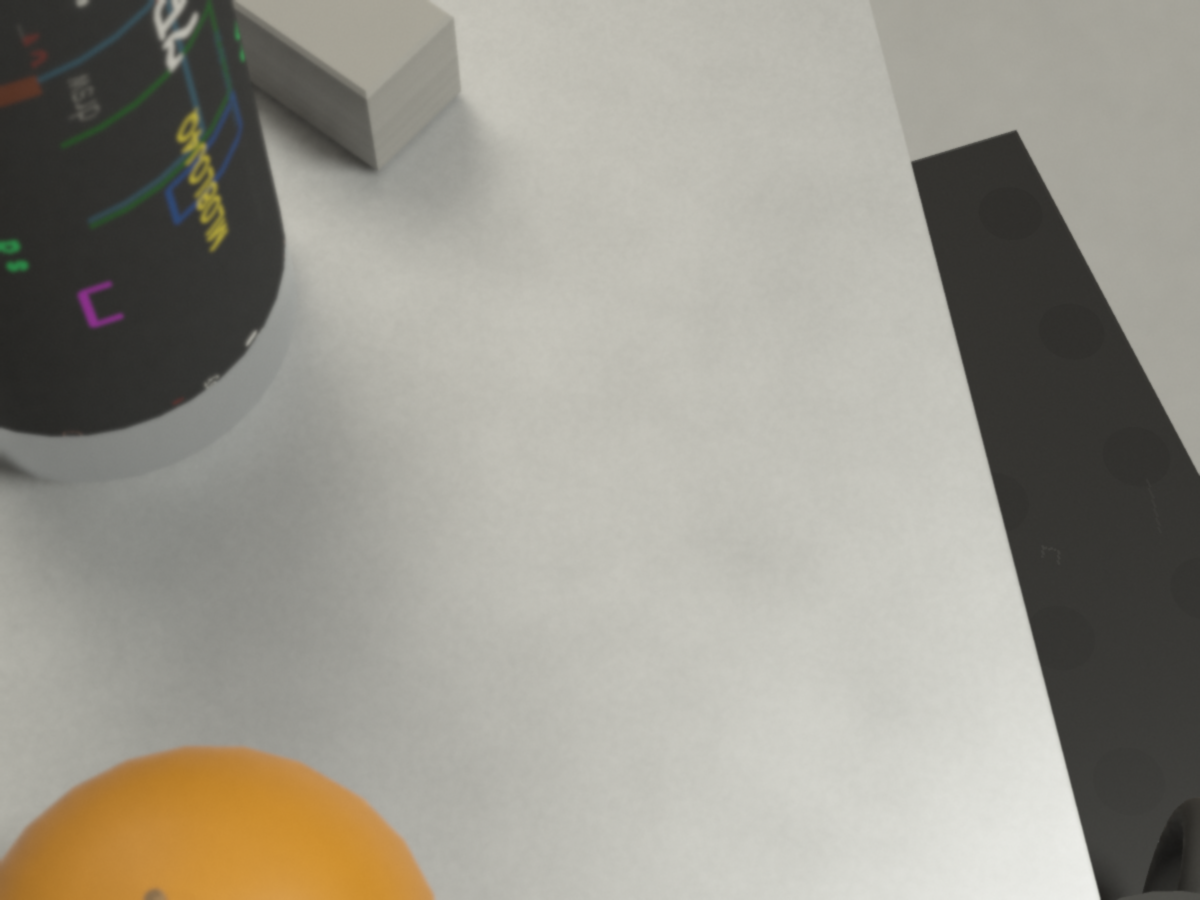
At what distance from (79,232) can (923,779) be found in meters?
0.140

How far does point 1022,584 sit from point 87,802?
41.5cm

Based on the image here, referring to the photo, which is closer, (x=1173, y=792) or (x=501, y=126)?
(x=501, y=126)

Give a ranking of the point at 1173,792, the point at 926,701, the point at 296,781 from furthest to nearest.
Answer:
the point at 1173,792 → the point at 926,701 → the point at 296,781

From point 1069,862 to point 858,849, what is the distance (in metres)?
0.030

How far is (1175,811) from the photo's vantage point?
56.5cm

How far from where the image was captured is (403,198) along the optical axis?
1.266 ft

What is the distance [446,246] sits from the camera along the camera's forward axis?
0.381m

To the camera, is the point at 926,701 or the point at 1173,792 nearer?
the point at 926,701

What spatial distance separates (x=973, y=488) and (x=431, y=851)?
0.324 feet

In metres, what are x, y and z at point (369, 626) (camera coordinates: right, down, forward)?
(-0.034, 0.026, 0.350)

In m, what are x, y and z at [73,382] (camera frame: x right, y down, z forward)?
(-0.074, -0.010, 0.335)

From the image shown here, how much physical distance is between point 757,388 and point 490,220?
53 millimetres

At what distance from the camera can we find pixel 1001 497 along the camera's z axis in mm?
673

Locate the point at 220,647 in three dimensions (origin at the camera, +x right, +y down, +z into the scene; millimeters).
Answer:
(-56, 29, 349)

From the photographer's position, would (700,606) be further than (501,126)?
No

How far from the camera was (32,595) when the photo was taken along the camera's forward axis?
35.3 cm

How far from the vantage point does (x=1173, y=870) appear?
579mm

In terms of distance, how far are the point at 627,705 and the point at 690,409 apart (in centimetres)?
5.0

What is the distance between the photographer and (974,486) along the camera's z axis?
36.0cm

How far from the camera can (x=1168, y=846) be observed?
1.883 feet

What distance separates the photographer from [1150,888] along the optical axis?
23.05 inches

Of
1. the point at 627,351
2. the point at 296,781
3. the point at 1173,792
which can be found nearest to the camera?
the point at 296,781
